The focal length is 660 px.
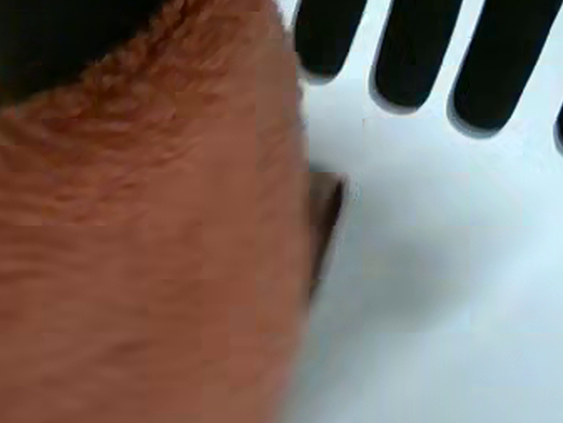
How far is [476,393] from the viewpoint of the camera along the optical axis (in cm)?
20.7

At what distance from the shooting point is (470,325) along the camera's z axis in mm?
221

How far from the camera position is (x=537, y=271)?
250 millimetres

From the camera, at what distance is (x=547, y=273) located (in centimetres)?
25.3

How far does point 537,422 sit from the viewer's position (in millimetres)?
211

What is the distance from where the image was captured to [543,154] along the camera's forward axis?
299mm

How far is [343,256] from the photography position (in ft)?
0.70

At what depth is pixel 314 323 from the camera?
196mm

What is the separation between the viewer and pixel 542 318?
23.8 centimetres
